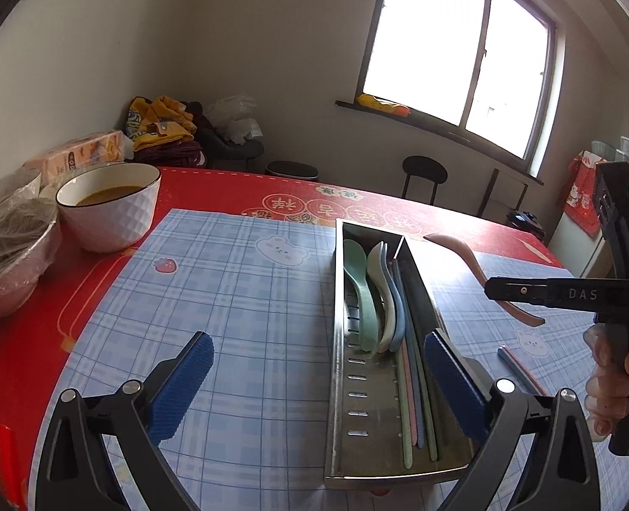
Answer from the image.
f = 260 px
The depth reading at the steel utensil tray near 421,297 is 0.236 m.
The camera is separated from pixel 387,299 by 0.246 m.
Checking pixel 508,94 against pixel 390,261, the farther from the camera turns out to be pixel 508,94.
